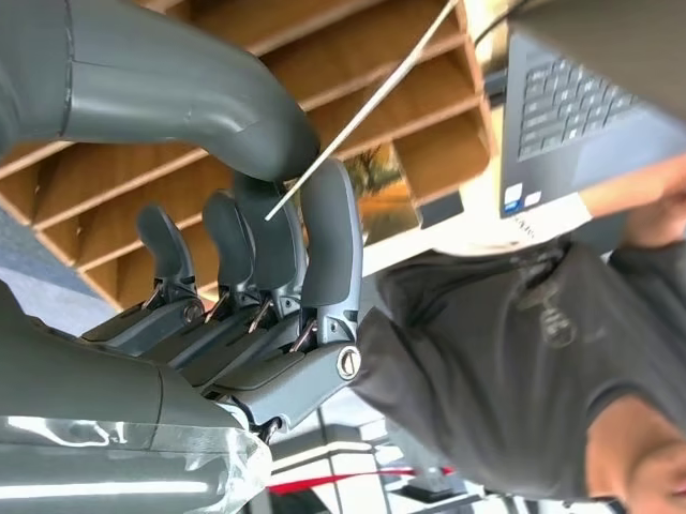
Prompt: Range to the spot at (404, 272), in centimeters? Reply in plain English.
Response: The z-distance from the camera to the spot at (404, 272) is 57.7 cm.

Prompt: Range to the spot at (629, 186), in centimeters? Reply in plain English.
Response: The z-distance from the camera to the spot at (629, 186) is 43.2 cm.

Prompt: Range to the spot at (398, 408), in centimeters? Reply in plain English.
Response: The z-distance from the camera to the spot at (398, 408) is 48.3 cm.

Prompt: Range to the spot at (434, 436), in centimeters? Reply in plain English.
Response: The z-distance from the camera to the spot at (434, 436) is 47.0 cm.

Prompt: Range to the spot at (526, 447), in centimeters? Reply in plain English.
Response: The z-distance from the camera to the spot at (526, 447) is 45.1 cm.

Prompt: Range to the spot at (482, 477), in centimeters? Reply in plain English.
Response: The z-distance from the camera to the spot at (482, 477) is 46.0 cm.

